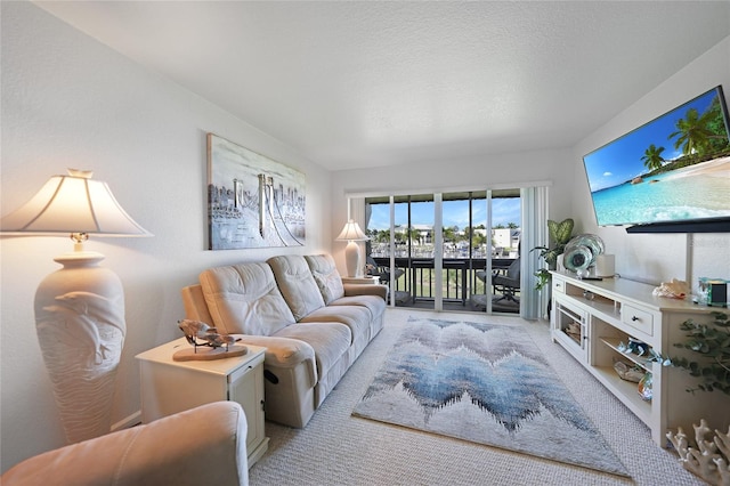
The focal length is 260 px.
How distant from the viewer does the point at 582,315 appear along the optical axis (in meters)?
2.25

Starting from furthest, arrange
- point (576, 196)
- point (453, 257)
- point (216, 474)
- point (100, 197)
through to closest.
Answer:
point (453, 257) > point (576, 196) > point (100, 197) > point (216, 474)

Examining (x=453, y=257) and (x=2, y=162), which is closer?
(x=2, y=162)

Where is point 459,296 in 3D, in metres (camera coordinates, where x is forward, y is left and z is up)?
(4.68, -1.68, -0.95)

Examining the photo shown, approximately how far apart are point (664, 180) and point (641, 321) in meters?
0.97

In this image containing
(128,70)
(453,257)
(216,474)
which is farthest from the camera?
(453,257)

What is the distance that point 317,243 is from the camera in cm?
406

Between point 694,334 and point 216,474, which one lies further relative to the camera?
point 694,334

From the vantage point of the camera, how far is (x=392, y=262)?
4.44 m

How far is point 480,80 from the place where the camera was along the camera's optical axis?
1930mm

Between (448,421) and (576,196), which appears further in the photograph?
(576,196)

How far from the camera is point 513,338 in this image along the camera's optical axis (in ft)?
9.68

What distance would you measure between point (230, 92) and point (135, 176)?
94 centimetres

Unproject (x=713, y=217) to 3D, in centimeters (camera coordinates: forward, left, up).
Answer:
(153, -204, 15)

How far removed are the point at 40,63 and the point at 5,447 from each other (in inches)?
71.4

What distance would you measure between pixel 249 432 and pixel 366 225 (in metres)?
3.54

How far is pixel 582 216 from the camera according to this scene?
3.24 metres

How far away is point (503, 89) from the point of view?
206 centimetres

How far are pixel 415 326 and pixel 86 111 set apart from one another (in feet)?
11.3

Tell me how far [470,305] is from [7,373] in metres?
4.66

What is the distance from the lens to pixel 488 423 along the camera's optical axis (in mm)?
1634

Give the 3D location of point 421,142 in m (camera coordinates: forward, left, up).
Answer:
(3.21, -0.69, 1.24)

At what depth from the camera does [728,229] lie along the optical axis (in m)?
1.48
